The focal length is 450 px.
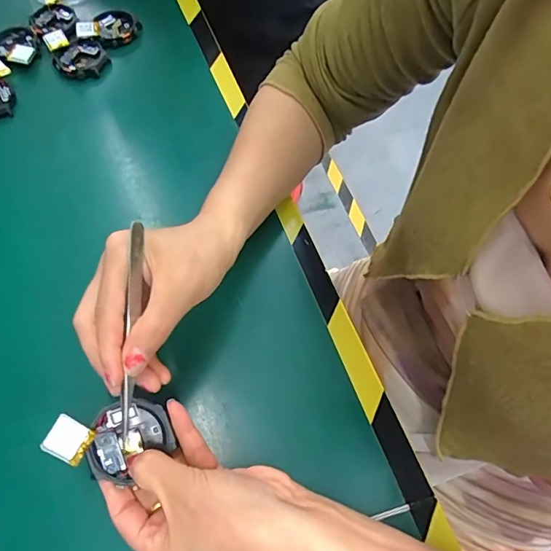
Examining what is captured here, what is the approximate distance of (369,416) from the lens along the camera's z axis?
307mm

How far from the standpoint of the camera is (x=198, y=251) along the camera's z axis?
0.265 metres

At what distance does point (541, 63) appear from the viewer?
0.728ft

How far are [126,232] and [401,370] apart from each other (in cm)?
28.6

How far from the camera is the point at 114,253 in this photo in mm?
240

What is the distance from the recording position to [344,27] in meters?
0.327

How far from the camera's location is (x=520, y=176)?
0.772ft

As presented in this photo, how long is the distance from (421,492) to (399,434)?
3.7cm

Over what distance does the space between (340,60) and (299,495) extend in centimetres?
29.0

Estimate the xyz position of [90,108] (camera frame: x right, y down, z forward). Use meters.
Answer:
(-0.186, -0.164, 0.439)

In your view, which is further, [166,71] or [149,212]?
[166,71]

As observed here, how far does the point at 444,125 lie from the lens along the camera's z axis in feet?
0.920

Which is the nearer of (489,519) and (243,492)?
(243,492)

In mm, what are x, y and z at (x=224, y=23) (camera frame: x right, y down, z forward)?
(-76, -346, 657)

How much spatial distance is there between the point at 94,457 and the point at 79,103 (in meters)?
0.356

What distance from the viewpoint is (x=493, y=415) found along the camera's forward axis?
0.970 feet

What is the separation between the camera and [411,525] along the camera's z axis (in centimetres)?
27.2

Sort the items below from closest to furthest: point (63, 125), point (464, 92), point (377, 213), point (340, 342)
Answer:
1. point (464, 92)
2. point (340, 342)
3. point (63, 125)
4. point (377, 213)

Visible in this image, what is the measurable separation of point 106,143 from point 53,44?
144 millimetres

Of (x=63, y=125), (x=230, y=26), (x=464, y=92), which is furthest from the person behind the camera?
(x=230, y=26)

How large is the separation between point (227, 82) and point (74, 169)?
7.18 inches

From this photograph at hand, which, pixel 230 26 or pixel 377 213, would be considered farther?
pixel 377 213

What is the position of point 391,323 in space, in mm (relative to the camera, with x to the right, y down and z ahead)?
(105, 47, 434)
